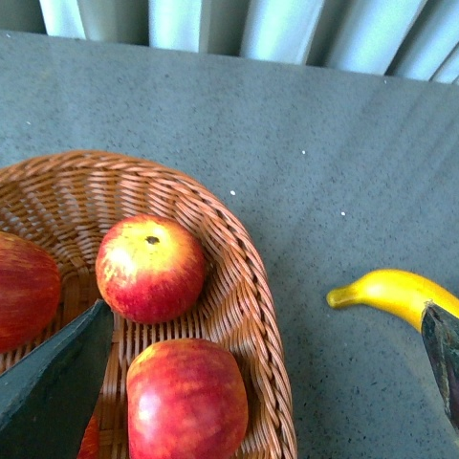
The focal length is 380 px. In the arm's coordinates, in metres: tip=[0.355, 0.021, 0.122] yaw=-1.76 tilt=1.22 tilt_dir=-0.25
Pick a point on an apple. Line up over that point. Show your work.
Apple: at (187, 405)
Going straight down, the gripper lands at: (205, 417)
Offset right in the picture ≈ -0.009 m
Offset up in the picture ≈ 0.003 m
Picture right, in the arm's axes = (cos(yaw), sin(yaw)) = (cos(-1.76), sin(-1.76)) = (-0.188, -0.982)
Picture up, in the arm's axes = (-sin(yaw), cos(yaw)) = (0.982, -0.188)
Move = offset right × picture right + offset up × picture up = -0.009 × (-0.188, -0.982) + 0.003 × (0.982, -0.188) = (0.005, 0.008) m
New position = tip + move = (0.355, 0.021) + (0.005, 0.008) = (0.360, 0.029) m
Length of the move = √(0.005² + 0.008²) = 0.009 m
Lined up before the move (within 0.02 m)? 0.009 < 0.02, so yes
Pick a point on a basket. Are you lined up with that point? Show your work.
Basket: at (60, 201)
Going straight down, the gripper lands at: (205, 417)
Offset right in the picture ≈ -0.115 m
Offset up in the picture ≈ 0.158 m
Picture right, in the arm's axes = (cos(yaw), sin(yaw)) = (cos(-1.76), sin(-1.76)) = (-0.188, -0.982)
Picture up, in the arm's axes = (-sin(yaw), cos(yaw)) = (0.982, -0.188)
Move = offset right × picture right + offset up × picture up = -0.115 × (-0.188, -0.982) + 0.158 × (0.982, -0.188) = (0.177, 0.083) m
New position = tip + move = (0.355, 0.021) + (0.177, 0.083) = (0.532, 0.104) m
Length of the move = √(0.177² + 0.083²) = 0.195 m
Lined up (within 0.02 m)? 0.195 ≥ 0.02, so no
